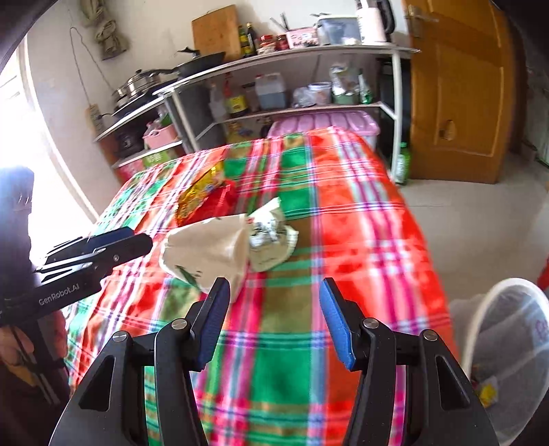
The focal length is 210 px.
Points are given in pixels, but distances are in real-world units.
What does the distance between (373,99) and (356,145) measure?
93.5 centimetres

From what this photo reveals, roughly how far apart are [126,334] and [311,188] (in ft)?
0.825

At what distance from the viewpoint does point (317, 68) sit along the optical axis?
37.45 inches

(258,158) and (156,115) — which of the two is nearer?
(258,158)

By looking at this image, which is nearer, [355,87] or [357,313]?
[357,313]

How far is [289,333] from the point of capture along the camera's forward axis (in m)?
0.151

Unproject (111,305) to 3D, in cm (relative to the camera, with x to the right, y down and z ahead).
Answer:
(-20.9, 9.6, 19.9)

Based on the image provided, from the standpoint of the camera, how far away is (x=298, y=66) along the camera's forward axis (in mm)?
958

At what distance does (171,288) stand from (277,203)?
15.0 centimetres

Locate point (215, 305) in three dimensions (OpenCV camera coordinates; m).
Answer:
(-0.028, 0.036, 0.094)

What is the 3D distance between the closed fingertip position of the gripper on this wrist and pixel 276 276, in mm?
62

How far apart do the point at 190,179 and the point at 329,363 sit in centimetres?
36.0

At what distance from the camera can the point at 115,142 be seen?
1066 millimetres

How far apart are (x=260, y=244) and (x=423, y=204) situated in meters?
1.024

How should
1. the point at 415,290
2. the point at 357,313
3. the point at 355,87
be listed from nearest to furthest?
the point at 357,313, the point at 415,290, the point at 355,87

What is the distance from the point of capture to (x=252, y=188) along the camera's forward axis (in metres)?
0.302

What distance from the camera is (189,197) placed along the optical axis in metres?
0.282

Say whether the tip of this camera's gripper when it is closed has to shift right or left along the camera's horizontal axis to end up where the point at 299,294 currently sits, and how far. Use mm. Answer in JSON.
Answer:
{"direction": "right", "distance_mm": 21}

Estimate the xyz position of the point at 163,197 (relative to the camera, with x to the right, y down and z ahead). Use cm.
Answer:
(-20.2, -6.2, 34.9)

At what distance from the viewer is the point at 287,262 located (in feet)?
0.647

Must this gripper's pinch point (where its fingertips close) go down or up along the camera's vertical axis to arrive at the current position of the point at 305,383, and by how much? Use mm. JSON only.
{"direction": "down", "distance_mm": 71}

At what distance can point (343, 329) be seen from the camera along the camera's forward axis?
7.5 cm

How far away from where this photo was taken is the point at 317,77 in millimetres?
991

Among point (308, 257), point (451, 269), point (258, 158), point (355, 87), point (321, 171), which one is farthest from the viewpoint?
point (355, 87)

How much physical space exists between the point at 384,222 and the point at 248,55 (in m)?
1.230

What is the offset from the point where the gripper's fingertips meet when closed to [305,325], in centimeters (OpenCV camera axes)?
(2.4, 3.8, 2.3)

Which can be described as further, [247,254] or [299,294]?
[247,254]
